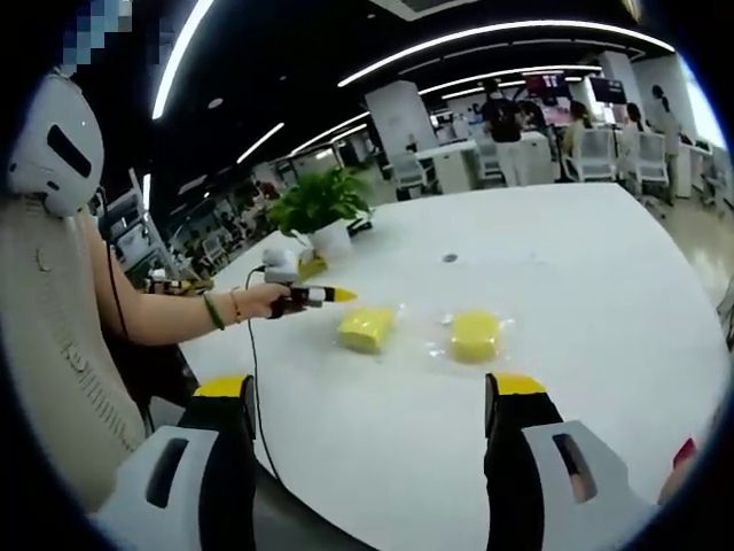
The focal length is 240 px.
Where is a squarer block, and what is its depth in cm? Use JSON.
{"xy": [367, 330], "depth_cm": 42.7}
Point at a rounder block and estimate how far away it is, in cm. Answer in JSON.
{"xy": [475, 334], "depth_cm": 32.7}
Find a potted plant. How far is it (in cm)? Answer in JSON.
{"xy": [315, 207], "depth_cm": 71.8}
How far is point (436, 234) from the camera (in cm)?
75.9
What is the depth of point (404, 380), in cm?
35.0
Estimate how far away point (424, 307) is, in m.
0.483
